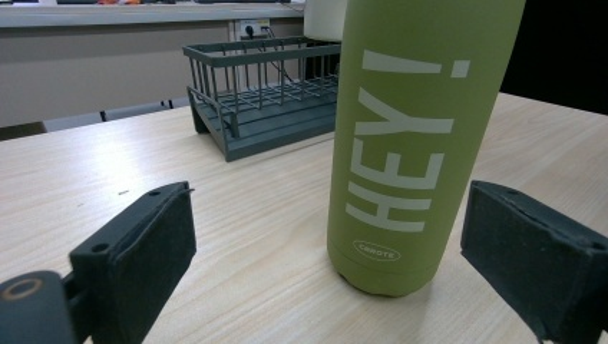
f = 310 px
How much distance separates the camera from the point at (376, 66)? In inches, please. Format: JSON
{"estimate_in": 4.7}

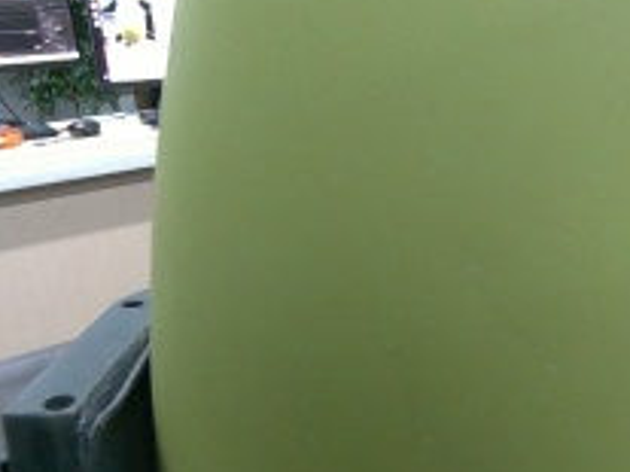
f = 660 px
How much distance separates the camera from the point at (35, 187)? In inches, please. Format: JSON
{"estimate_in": 53.9}

